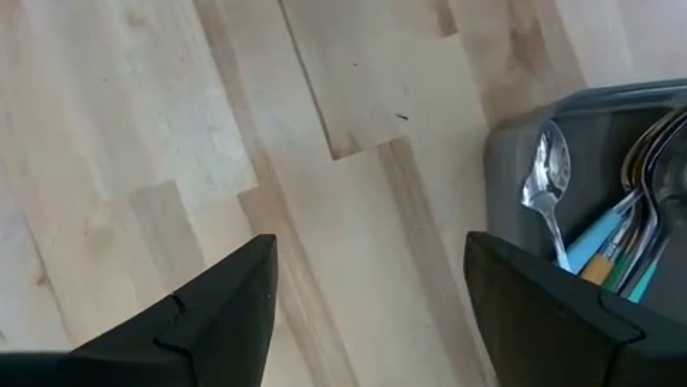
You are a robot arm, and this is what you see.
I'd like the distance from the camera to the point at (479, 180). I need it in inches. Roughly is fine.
The depth is 10 inches.
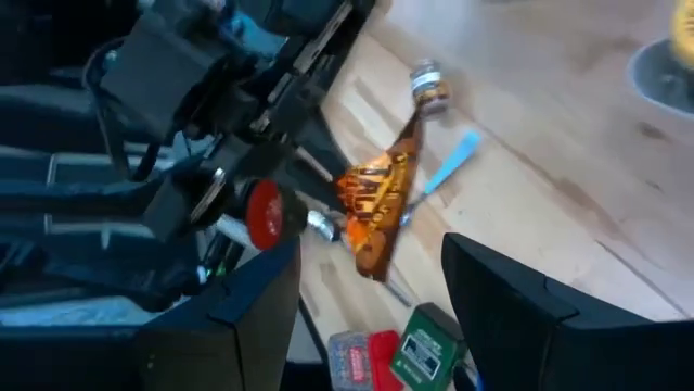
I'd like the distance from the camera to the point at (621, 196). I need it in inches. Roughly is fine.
The depth is 11 inches.
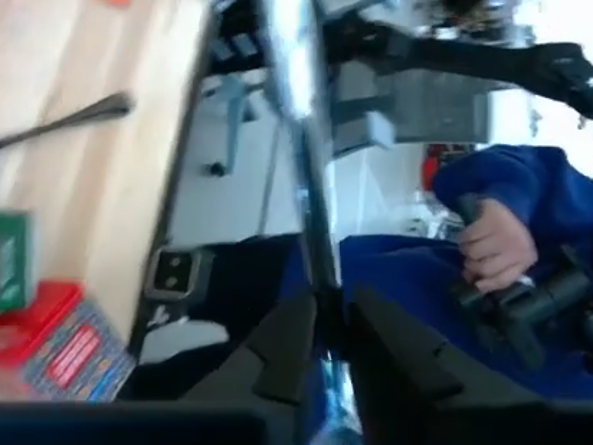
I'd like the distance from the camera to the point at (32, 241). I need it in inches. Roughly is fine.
The depth is 11 inches.
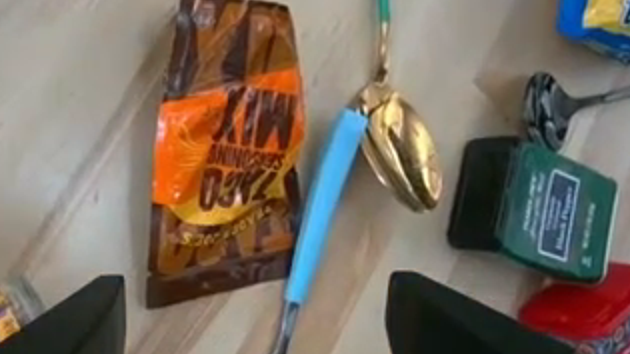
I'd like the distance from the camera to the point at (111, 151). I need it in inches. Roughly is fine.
The depth is 10 inches.
